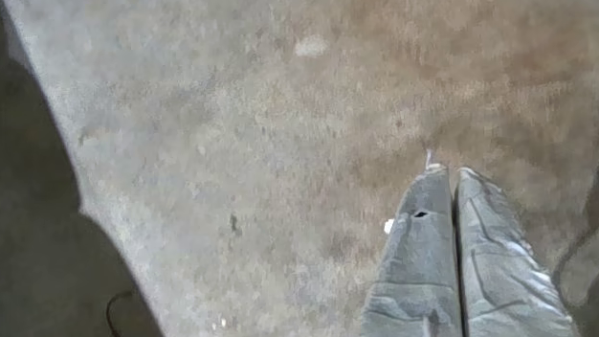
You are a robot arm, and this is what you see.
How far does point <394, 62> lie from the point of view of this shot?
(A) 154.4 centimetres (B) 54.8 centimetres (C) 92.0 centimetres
(B)
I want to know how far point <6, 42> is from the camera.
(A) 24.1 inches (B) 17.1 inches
(A)
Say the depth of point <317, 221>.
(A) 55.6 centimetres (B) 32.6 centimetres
(A)
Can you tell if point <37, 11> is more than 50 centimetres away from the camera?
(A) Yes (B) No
(A)
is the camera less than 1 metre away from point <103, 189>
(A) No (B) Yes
(B)
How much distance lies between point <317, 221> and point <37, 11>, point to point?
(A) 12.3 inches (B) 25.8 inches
(A)
